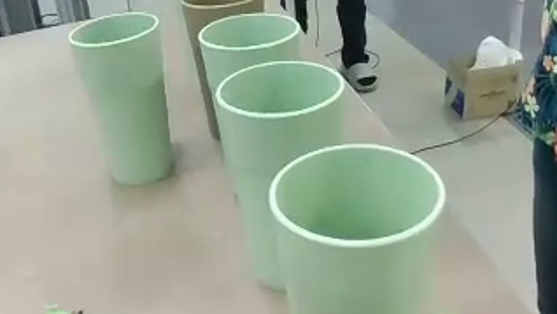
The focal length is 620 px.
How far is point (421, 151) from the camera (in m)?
2.29
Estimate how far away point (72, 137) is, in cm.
75.7
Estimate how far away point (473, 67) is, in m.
2.32
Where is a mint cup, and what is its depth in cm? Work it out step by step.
Pixel: (356, 209)
Edge pixels: (288, 286), (430, 286)
Apparent size = 430 − 288 = 142 px
Real size ≈ 7.5 cm
Depth = focal length × real size / apparent size = 620 × 7.5 / 142 = 32.7 cm
